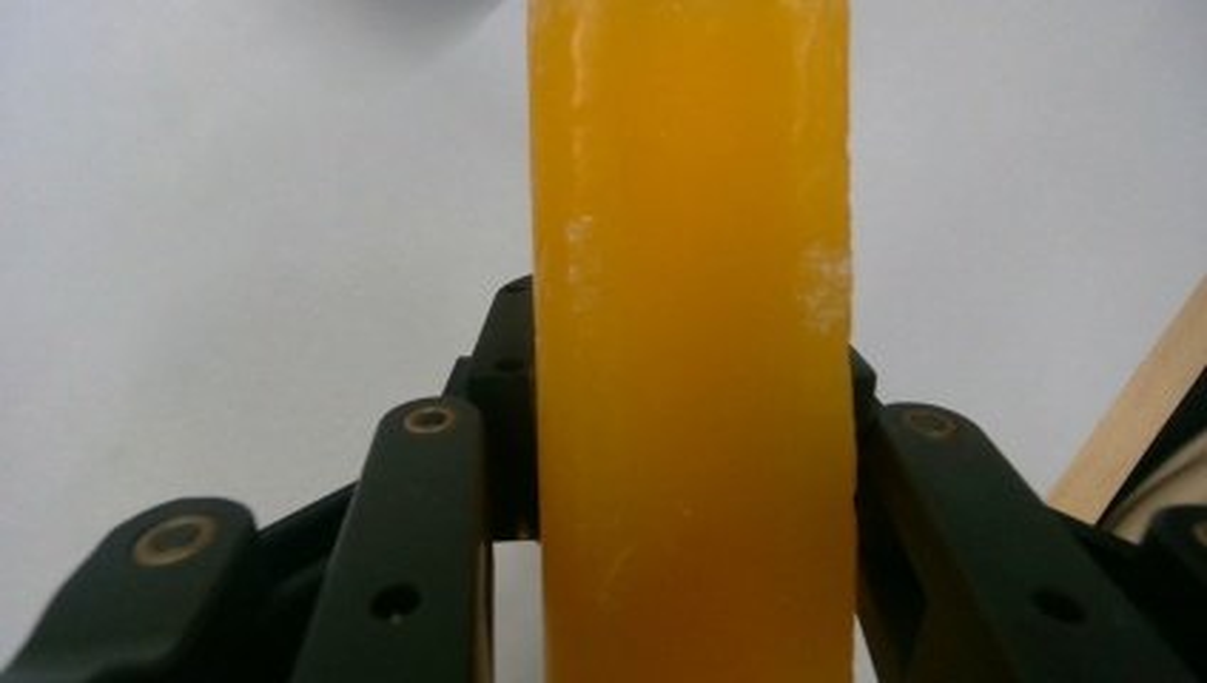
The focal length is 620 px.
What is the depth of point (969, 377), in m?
0.202
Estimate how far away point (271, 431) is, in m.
0.177
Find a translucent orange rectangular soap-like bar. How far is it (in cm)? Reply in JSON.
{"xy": [690, 89], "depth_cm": 6.9}
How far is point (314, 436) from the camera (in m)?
0.178
